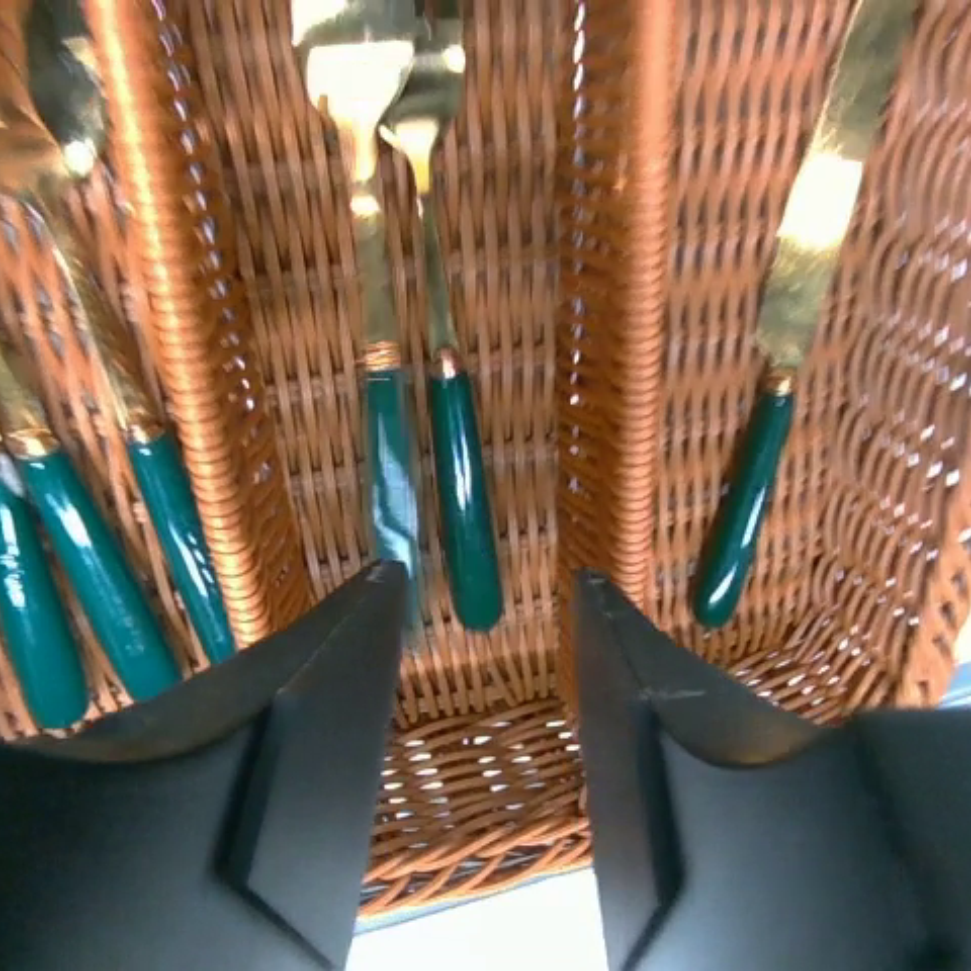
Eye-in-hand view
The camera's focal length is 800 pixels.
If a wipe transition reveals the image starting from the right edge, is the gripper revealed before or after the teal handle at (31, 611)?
Before.
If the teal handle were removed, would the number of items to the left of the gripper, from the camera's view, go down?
Yes.
